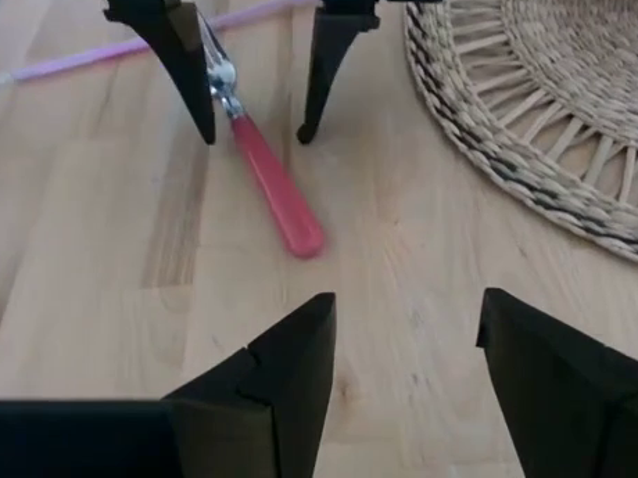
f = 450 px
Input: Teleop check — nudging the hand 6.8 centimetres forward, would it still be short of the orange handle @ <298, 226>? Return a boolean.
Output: True
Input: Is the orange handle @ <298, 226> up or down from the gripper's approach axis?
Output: Down.
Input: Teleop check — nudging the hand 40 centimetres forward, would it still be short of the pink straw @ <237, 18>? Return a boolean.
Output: False
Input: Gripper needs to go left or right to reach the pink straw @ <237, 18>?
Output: Left.
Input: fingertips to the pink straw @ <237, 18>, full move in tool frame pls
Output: Left: 9.9 centimetres, up: 8.6 centimetres and forward: 25.3 centimetres.
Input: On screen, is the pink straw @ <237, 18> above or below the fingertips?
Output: Above.
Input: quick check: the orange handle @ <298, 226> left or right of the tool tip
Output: Left.
